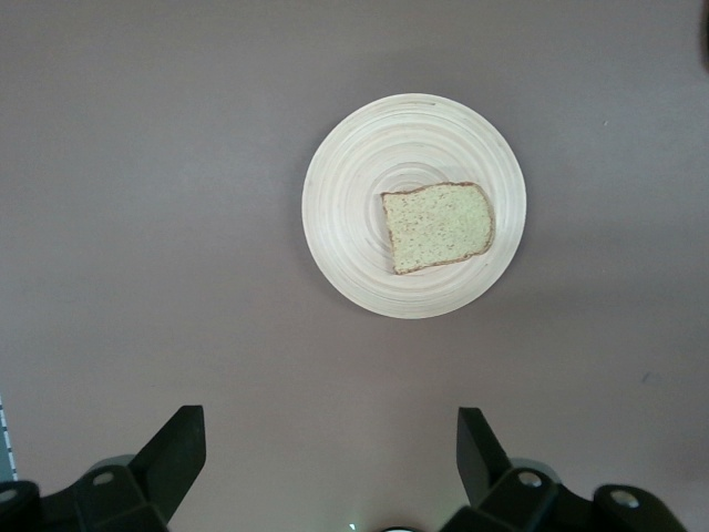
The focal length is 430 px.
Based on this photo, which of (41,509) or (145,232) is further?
(145,232)

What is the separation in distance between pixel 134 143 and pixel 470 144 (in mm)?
480

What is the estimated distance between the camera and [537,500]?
97 millimetres

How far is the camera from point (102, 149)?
627mm

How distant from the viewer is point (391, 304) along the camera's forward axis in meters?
0.618

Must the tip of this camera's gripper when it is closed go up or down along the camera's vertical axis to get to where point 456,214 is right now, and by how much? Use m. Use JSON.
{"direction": "up", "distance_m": 0.139}

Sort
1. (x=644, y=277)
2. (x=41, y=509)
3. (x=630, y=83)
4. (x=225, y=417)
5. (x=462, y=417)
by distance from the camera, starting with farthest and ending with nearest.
(x=225, y=417)
(x=644, y=277)
(x=630, y=83)
(x=462, y=417)
(x=41, y=509)

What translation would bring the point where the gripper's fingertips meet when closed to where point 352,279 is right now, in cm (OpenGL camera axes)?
(0.3, 4.9, -45.3)

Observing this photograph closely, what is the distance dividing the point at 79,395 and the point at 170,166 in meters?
0.403

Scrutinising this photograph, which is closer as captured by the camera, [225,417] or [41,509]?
[41,509]

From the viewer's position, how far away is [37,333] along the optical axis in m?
0.679

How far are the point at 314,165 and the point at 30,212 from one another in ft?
1.469

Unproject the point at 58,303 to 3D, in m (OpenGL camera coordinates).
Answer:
(-0.471, -0.051, -0.669)

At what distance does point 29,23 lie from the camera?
0.604m

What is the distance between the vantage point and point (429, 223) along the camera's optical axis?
0.593 m

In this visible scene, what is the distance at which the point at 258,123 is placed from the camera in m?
0.611

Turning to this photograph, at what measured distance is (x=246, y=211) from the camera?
0.632 metres

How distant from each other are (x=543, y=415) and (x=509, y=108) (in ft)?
1.502

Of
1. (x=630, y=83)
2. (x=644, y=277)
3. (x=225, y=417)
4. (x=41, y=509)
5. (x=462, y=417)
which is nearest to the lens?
(x=41, y=509)

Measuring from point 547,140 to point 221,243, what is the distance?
492mm

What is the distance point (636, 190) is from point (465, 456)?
1.977 feet

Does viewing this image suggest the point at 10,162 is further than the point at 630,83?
Yes

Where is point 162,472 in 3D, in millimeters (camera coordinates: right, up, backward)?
(-55, -56, -119)

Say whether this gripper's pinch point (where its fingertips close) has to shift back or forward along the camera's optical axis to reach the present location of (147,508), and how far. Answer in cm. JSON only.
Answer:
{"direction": "back", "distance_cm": 7.7}

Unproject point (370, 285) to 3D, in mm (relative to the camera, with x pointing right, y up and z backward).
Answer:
(18, -21, -620)

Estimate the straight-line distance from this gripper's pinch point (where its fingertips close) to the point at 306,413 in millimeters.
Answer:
542

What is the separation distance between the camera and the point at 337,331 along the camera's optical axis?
0.655 metres
